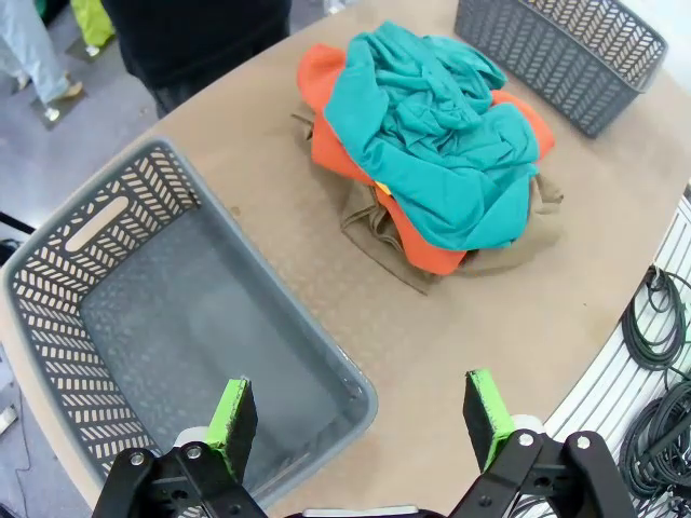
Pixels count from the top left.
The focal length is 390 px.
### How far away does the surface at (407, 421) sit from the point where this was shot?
The camera is 364 mm from the surface at (407, 421).

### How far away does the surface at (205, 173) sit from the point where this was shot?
The camera is 445 mm from the surface at (205, 173).

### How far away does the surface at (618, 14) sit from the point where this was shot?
The camera is 428 mm from the surface at (618, 14).

